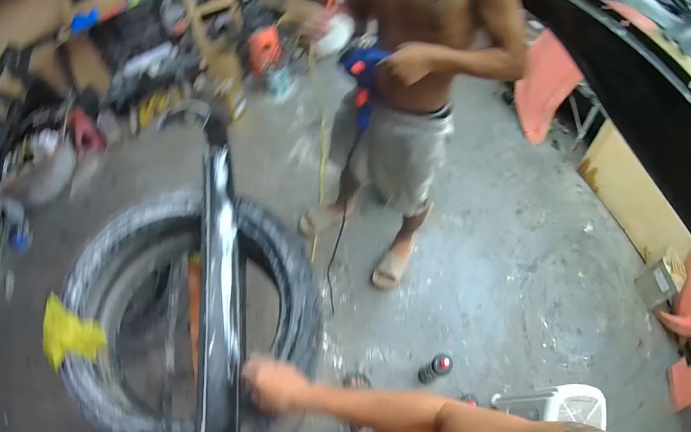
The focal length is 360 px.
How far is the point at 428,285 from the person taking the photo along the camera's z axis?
164.4 cm

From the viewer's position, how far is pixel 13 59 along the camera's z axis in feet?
5.61

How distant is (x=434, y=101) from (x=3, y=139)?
2738 mm

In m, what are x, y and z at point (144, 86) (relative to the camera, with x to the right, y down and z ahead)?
(-1.475, -1.054, 2.325)

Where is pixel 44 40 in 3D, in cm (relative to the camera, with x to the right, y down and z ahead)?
(-199.8, -136.9, 164.9)

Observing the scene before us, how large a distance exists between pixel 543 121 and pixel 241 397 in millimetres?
2419

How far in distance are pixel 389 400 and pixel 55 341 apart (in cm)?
74.7

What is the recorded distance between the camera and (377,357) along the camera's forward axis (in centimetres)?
143.7

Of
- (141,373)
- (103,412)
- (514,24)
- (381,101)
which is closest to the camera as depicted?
(103,412)

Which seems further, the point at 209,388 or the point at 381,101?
the point at 381,101

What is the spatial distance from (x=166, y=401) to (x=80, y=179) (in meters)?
2.12

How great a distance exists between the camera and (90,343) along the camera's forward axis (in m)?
0.67

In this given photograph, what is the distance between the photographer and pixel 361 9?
96.6 centimetres

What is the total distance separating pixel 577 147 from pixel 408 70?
2121mm

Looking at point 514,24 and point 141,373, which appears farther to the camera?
point 141,373

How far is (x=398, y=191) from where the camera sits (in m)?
1.20

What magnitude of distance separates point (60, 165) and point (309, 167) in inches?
70.75

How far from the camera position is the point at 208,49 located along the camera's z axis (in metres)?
2.53

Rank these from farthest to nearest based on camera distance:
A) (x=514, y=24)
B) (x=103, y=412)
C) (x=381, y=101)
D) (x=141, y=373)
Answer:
(x=141, y=373), (x=381, y=101), (x=514, y=24), (x=103, y=412)

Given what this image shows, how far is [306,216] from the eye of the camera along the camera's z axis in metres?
1.78

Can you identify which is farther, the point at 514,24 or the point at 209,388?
the point at 514,24

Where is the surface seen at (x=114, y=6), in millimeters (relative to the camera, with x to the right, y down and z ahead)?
(-1254, -1312, 1535)

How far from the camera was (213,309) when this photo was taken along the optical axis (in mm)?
674
